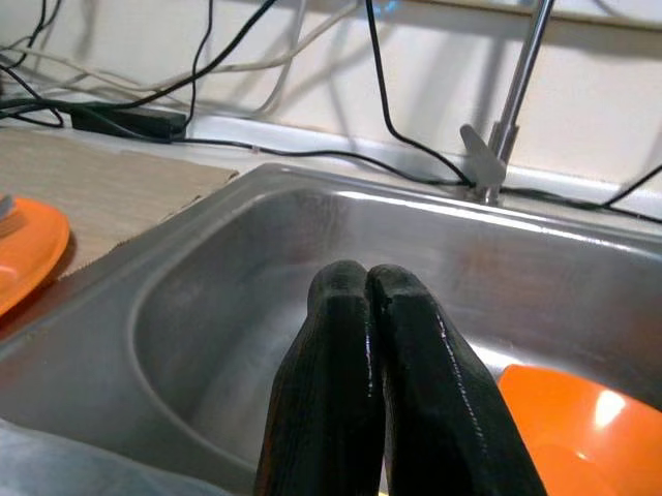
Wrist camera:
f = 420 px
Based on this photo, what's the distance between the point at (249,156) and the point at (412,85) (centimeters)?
22.8 centimeters
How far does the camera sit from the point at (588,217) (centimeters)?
50.6 centimeters
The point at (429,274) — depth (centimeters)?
48.8 centimeters
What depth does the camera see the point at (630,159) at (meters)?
0.509 meters
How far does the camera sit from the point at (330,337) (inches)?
2.6 inches
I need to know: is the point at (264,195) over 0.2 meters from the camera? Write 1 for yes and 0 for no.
1
